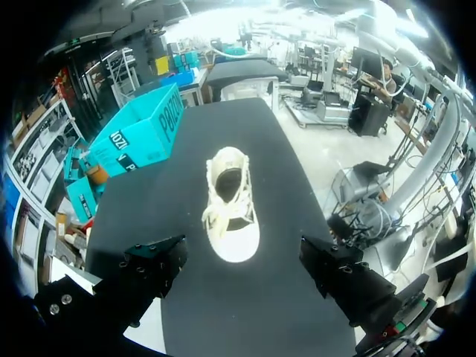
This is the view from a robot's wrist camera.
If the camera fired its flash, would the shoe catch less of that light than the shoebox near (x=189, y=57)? No
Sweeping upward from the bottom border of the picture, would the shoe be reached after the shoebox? No
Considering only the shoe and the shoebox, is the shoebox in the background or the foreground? The background
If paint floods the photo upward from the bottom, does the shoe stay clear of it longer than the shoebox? No
